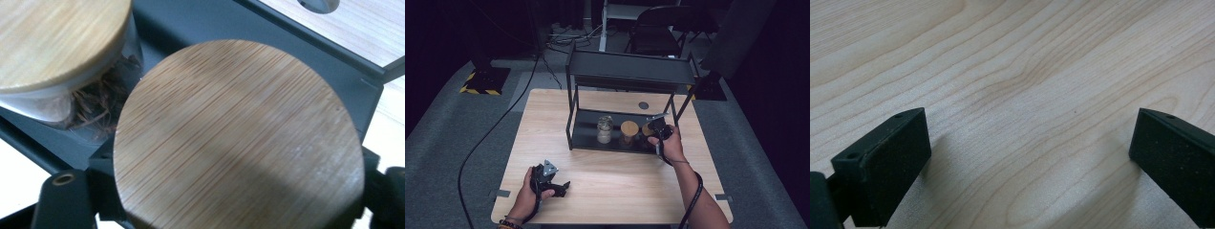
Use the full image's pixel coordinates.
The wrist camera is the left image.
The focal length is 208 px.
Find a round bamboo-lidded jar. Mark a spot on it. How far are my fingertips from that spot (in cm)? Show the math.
Where the fingertips would meet: at (218, 130), depth ≈ 11.2 cm
Round bamboo-lidded jar: at (239, 138), depth ≈ 5.2 cm
Ahead = object depth - fingertip depth = 5.2 - 11.2 = -6.0 cm
Right of the fingertips ≈ 0.0 cm
Down from the fingertips ≈ -0.2 cm
Total distance = √(ahead² + right² + down²) = √((-6.0)² + 0.0² + (-0.2)²) = 6.0 cm
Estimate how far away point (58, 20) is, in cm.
6.2
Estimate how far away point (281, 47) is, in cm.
17.5
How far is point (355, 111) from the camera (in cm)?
16.1
